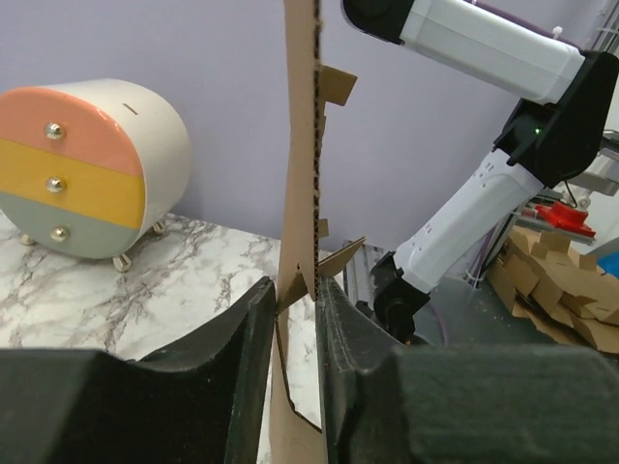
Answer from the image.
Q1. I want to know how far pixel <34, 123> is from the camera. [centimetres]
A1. 48cm

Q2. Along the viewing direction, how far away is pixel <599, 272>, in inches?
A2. 39in

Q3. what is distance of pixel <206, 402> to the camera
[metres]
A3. 0.05m

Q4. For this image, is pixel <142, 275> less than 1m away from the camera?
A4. Yes

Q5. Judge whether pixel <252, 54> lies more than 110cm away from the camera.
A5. No

